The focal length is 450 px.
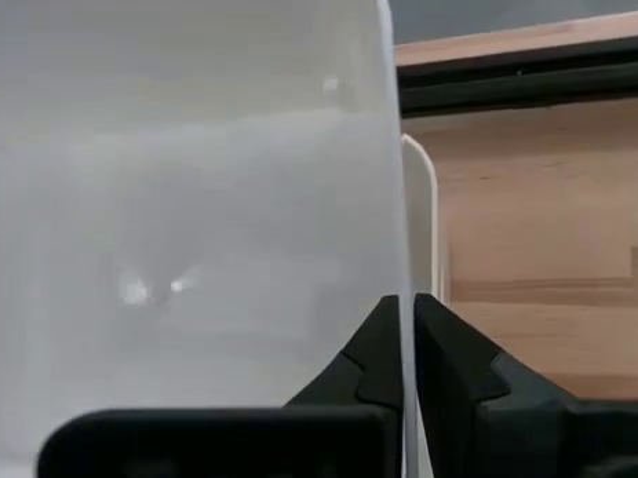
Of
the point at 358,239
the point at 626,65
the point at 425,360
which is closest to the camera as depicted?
the point at 425,360

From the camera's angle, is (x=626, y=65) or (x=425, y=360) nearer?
(x=425, y=360)

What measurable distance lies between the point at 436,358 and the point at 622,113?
0.630 feet

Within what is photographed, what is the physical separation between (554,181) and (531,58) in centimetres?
6.2

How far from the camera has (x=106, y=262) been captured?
0.20 m

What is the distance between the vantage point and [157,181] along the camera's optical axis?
7.65 inches

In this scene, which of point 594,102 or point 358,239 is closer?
point 358,239

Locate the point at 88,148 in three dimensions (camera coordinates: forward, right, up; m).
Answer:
(0.205, -0.100, 0.040)

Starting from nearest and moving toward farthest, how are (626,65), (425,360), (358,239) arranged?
(425,360) → (358,239) → (626,65)

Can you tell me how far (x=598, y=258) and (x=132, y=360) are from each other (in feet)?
0.67

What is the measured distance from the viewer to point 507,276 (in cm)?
20.9

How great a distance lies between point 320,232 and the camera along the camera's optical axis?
17.4 centimetres

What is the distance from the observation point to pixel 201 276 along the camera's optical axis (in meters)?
0.18

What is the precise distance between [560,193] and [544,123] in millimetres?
37

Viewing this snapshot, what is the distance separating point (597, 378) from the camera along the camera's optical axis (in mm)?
185

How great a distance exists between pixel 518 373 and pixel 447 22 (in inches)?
9.09

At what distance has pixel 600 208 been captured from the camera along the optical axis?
19.7 cm

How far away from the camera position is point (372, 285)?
0.17 m

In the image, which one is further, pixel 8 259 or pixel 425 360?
pixel 8 259

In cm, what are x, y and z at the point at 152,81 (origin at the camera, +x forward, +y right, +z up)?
(19.6, -7.0, 6.6)

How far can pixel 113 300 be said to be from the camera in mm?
192

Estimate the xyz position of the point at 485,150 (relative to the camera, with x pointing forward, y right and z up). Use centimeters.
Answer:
(22.4, 8.6, 4.6)
